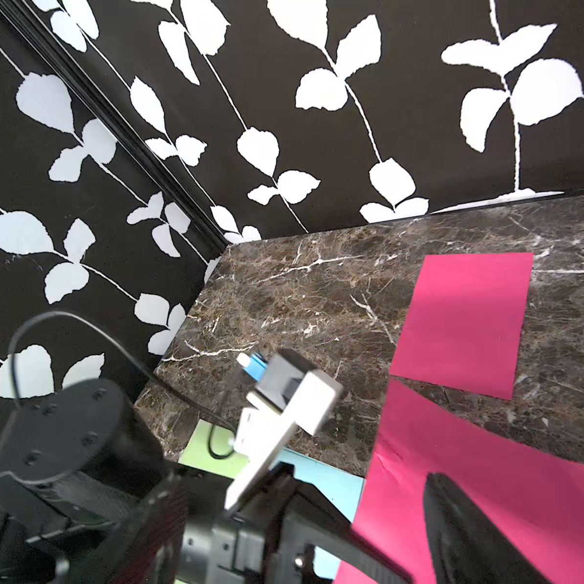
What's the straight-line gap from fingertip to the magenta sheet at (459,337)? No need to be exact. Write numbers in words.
sixteen inches
